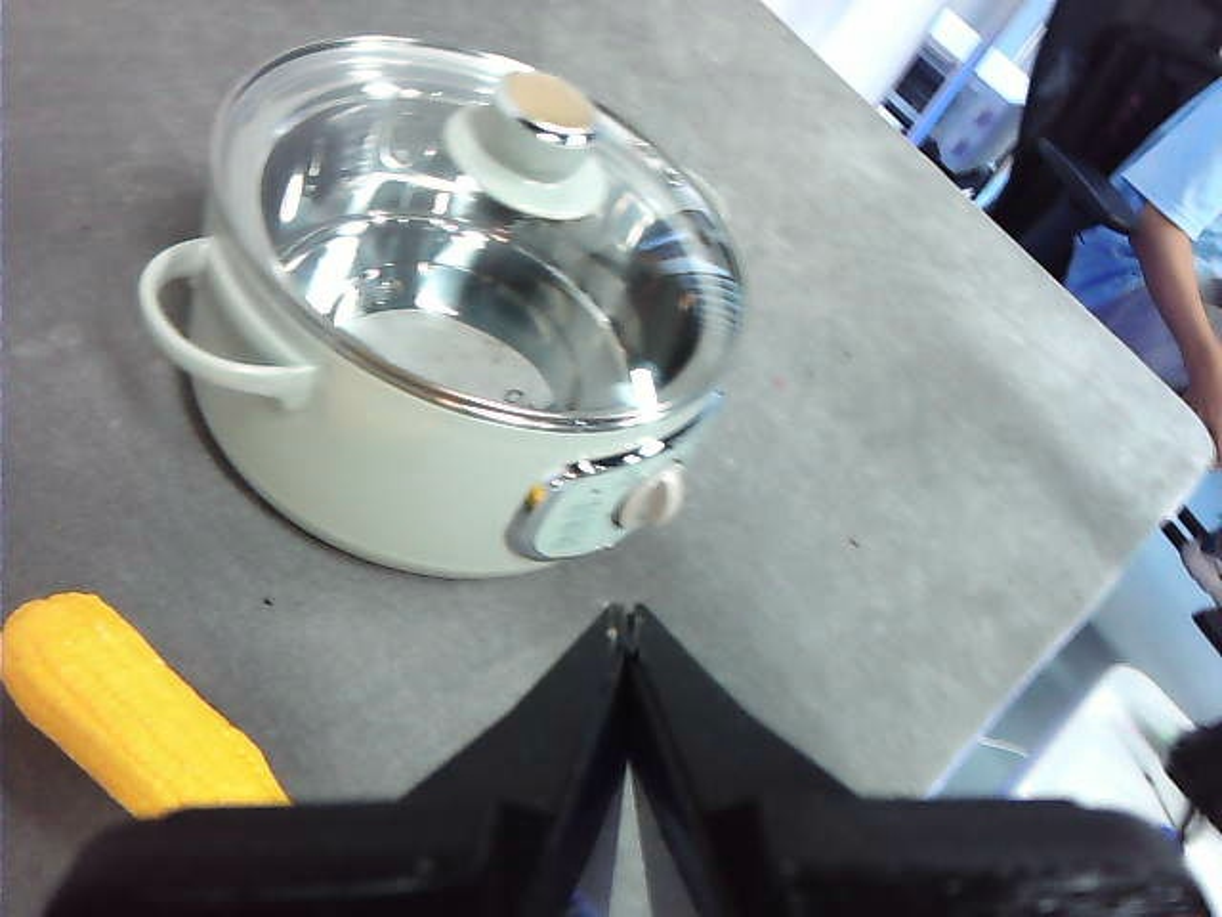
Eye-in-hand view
How long is the lid, measured along its longest visible side? Roughly 9.2 inches.
What would you say the width of the pot is? Roughly 8.4 inches.
depth of the corn Roughly 11.9 inches.
